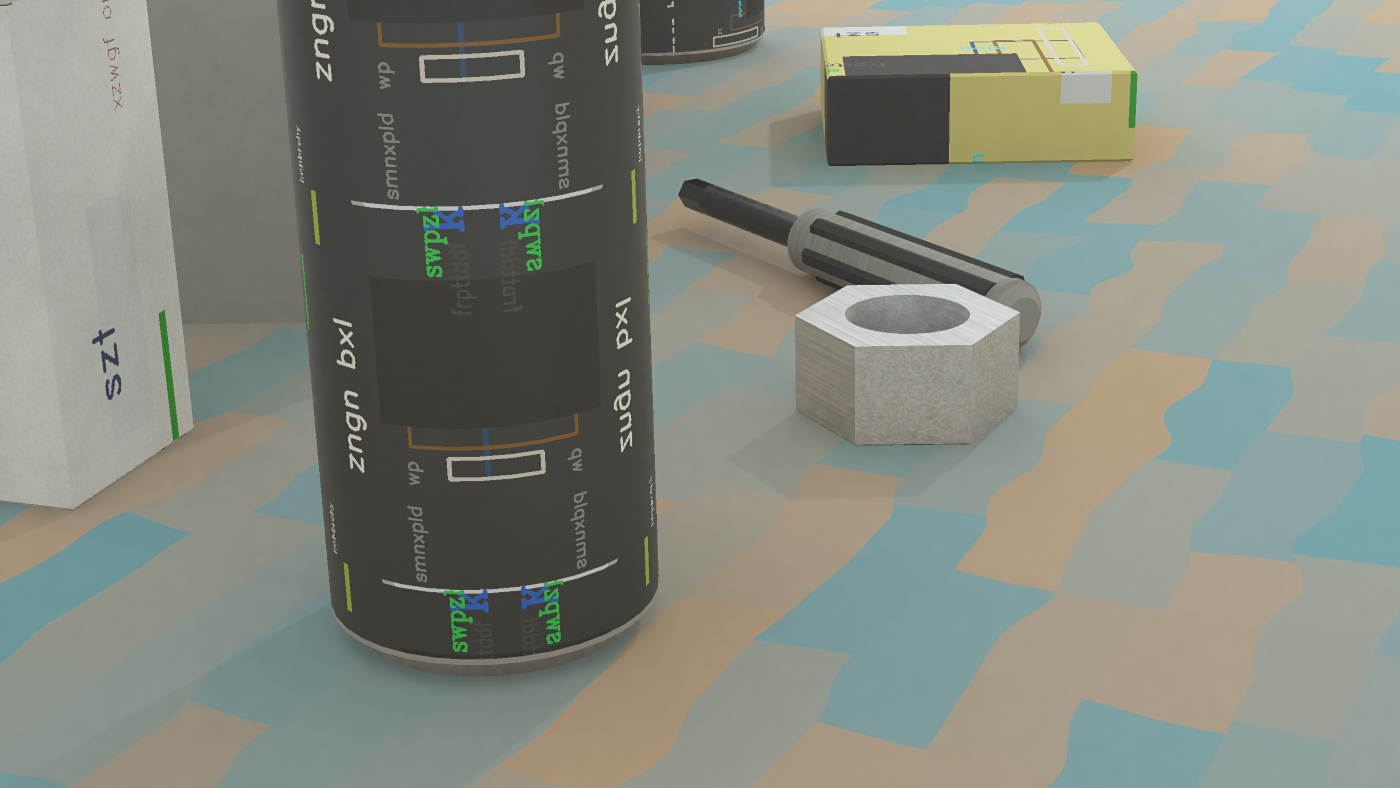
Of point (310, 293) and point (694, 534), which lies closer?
point (310, 293)

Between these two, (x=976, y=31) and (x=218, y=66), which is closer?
(x=218, y=66)

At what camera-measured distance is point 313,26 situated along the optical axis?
0.307 m

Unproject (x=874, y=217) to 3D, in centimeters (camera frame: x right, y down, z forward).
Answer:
(4.6, -4.6, 57.5)

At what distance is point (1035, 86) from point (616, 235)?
0.318m

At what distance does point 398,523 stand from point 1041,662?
0.101 m

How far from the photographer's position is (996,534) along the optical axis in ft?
1.259

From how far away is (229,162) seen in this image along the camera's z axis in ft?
1.612

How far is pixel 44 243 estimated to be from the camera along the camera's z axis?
38.7 cm

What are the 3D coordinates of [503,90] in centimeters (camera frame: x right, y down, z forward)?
(-2.7, -4.2, 30.4)

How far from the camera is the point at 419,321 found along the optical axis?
0.315 m

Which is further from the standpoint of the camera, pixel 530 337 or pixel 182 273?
pixel 182 273

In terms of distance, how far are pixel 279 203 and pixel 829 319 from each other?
5.43 inches

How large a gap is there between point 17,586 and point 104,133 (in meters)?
0.085

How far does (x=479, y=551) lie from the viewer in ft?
1.072

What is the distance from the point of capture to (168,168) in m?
0.492

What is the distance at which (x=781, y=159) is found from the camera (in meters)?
0.635
